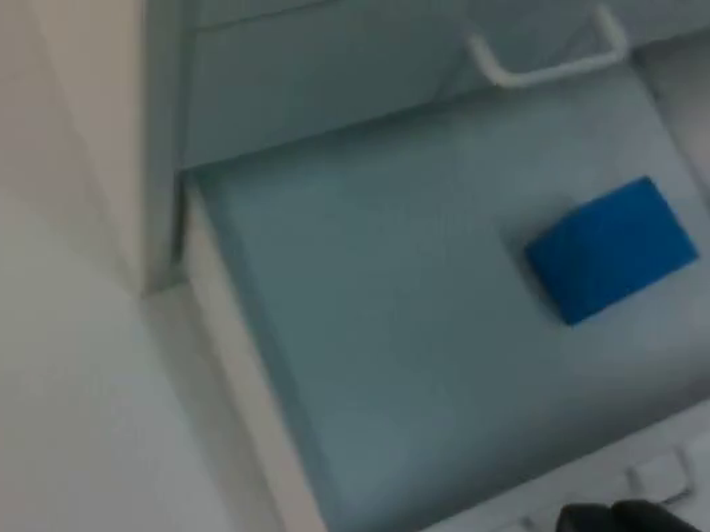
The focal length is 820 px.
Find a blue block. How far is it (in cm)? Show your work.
Position in the image: (611, 247)
Endpoints: (584, 205), (632, 293)
Size in the image = √((632 - 584)² + (293 - 205)²) = 100 px
Actual size ≈ 5.1 cm
Distance = focal length × actual size / size in the image = 820 × 5.1 / 100 = 41.8 cm
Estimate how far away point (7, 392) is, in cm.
39.1
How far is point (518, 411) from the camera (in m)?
0.424
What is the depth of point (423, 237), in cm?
46.2
